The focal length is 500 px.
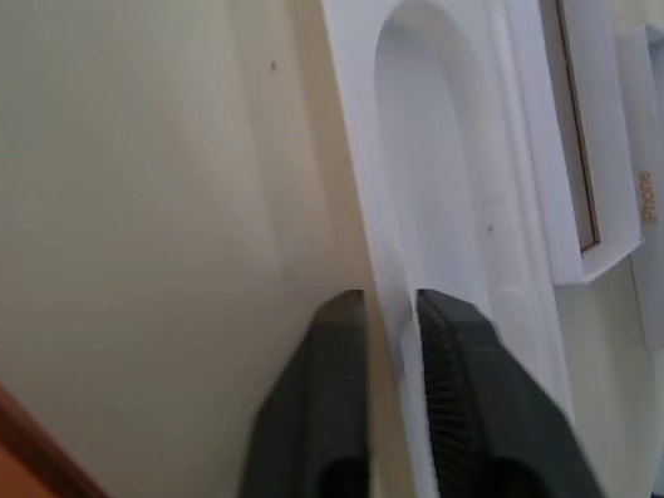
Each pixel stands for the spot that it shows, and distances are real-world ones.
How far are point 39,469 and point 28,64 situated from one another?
55mm

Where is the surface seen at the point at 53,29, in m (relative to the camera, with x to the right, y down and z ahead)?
(-0.039, -0.031, 0.071)

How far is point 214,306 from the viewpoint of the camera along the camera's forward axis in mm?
84

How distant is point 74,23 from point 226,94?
26 mm

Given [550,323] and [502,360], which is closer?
[502,360]

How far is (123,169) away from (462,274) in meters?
0.09

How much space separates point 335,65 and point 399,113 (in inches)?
0.99

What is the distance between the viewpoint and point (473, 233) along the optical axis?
0.14 m

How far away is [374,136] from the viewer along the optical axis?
0.339 feet

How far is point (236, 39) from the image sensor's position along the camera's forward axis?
93mm

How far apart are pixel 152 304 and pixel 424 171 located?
0.08 meters

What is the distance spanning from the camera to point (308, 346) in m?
0.08

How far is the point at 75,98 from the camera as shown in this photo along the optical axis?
72 millimetres

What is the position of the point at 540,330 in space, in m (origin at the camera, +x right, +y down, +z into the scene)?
(0.064, 0.025, 0.149)

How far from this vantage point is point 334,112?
0.10 metres

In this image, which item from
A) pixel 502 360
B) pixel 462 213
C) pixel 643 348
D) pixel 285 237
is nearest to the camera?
pixel 502 360

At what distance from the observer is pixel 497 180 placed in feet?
0.47

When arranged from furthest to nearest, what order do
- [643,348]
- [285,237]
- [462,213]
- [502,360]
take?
[643,348], [462,213], [285,237], [502,360]

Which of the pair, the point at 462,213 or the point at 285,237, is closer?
the point at 285,237

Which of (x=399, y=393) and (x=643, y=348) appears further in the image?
(x=643, y=348)

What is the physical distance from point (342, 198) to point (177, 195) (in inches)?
1.31

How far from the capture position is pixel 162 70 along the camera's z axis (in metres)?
0.08

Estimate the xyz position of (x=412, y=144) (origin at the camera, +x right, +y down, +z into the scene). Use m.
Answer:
(0.020, -0.026, 0.121)
